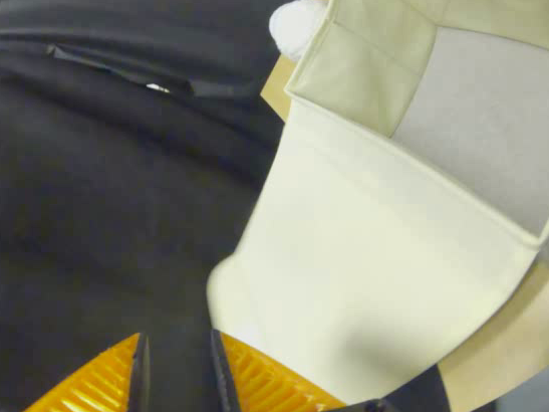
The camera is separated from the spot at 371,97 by 34.4 cm.
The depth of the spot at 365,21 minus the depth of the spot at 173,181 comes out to -22.2 cm.
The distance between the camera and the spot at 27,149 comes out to 37.3 cm.
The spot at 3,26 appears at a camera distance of 50.3 cm.
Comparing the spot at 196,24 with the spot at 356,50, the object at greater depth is the spot at 196,24.
